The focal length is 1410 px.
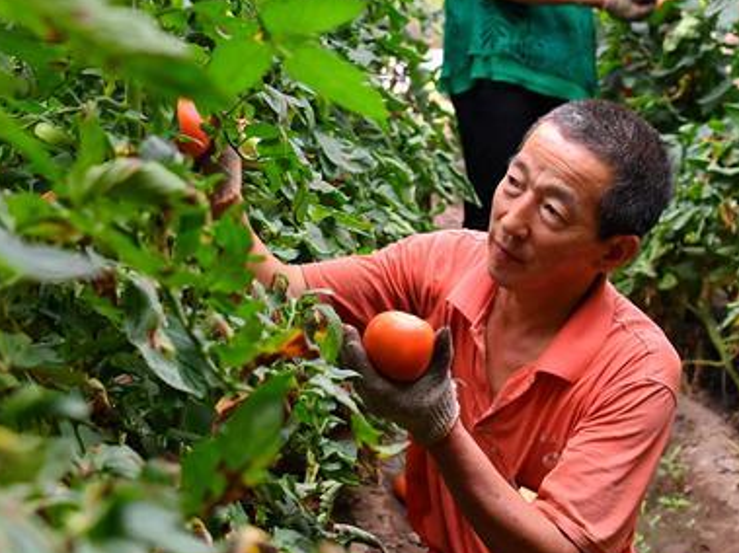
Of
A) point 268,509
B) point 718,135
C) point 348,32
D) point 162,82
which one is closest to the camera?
point 162,82

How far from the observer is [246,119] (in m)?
1.66

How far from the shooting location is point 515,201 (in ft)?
5.80

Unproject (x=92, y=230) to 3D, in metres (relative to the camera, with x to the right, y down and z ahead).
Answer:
(-0.12, -0.02, 0.61)

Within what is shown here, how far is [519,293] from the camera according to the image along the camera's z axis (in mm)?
1861

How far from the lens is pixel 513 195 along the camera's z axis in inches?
70.9

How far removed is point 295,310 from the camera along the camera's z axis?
4.17 ft

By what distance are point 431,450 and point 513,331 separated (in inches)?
12.5

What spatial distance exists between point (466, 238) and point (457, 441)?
0.48 m

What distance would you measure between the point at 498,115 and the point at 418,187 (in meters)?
0.37

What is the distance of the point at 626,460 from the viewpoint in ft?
5.62

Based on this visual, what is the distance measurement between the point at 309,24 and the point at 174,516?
1.50 feet

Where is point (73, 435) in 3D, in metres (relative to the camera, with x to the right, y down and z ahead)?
(-0.18, 0.10, 0.85)

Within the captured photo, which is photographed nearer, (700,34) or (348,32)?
(348,32)

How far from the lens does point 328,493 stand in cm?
163

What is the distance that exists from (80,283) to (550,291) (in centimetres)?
97

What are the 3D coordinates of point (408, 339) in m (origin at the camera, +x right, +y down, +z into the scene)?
(0.04, 0.07, 1.58)

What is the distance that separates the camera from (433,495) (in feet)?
6.25

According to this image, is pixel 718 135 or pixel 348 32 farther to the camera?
pixel 718 135

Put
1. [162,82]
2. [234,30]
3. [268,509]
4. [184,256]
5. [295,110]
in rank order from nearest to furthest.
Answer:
[162,82]
[184,256]
[234,30]
[268,509]
[295,110]

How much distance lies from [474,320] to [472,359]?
0.17 feet

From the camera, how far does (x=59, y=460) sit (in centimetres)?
50

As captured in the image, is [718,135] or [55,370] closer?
[55,370]
